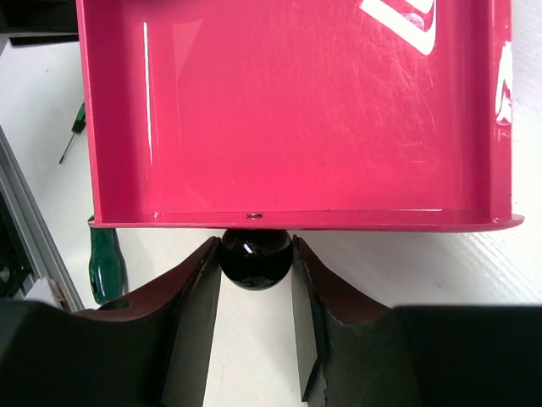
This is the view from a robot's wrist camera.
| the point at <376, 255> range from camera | 9.2 inches |
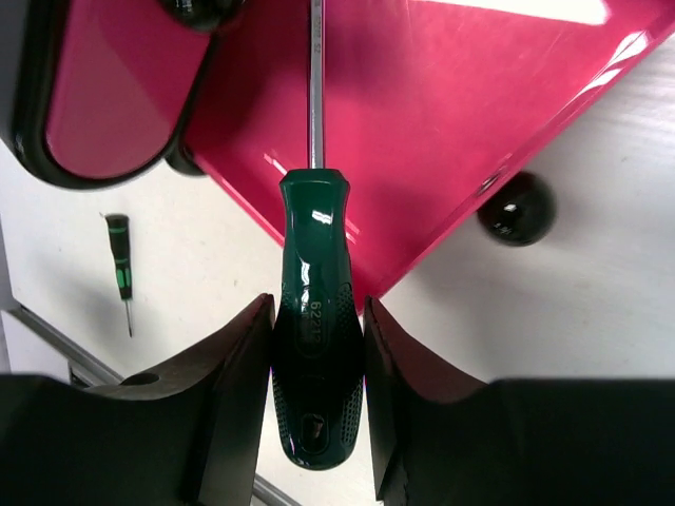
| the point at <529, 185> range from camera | 6.1 inches |
